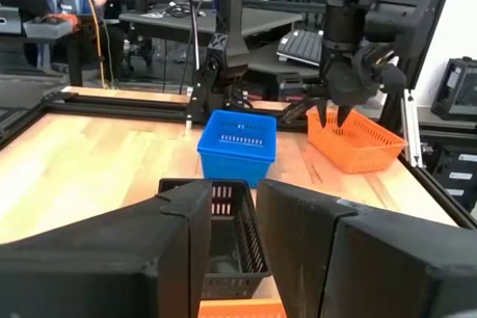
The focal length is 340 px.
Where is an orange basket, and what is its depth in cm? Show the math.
Location: (373, 149)
Edges: (307, 116), (389, 164)
Span in pixels = √((389 − 307)² + (164 − 116)²) = 95 px
True span ≈ 17.7 cm
Depth = focal length × true span / span in pixels = 340 × 17.7 / 95 = 63.3 cm
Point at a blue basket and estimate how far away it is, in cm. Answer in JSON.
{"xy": [237, 142], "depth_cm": 65.6}
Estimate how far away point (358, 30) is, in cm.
45.5
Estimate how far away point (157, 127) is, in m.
0.746
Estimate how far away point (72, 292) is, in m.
0.036
